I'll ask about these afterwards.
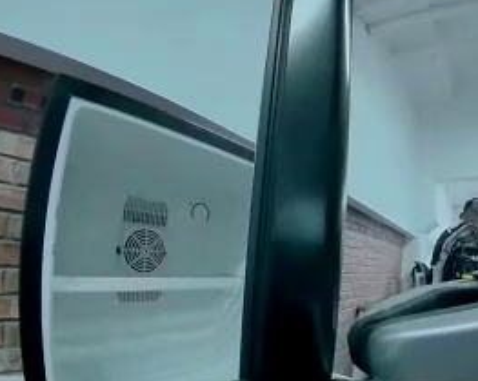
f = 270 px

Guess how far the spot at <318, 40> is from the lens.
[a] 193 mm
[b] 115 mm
b
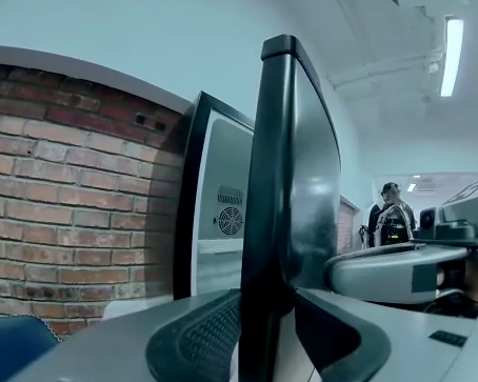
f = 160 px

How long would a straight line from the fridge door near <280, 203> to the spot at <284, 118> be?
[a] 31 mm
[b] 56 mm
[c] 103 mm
b
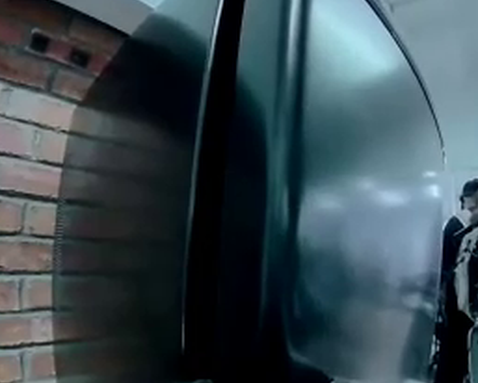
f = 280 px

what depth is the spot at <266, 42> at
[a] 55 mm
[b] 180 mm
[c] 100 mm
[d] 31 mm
c
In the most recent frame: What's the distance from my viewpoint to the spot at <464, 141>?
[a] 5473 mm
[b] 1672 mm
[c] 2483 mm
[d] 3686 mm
c
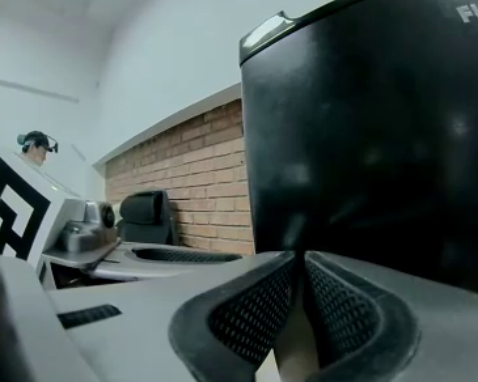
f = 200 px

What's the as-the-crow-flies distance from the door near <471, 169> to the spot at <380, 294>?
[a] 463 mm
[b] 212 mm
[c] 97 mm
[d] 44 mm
c
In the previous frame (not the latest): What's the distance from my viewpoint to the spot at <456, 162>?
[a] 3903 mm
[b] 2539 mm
b
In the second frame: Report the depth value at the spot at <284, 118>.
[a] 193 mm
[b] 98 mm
b
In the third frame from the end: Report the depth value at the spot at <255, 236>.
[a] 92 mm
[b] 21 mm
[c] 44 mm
a
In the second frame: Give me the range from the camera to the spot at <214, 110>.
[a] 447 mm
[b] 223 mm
b
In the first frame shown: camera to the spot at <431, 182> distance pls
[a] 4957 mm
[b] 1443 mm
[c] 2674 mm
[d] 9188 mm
c
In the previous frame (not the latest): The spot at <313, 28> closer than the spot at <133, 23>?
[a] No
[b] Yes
b
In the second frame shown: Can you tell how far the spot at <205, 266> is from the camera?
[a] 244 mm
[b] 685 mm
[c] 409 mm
c
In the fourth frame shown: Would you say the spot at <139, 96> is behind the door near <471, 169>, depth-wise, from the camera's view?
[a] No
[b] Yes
b
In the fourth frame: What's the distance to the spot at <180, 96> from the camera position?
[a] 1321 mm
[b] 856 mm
b
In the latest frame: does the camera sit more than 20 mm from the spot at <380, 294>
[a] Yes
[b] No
a
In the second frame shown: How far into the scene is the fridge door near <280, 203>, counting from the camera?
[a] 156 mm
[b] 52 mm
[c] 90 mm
c
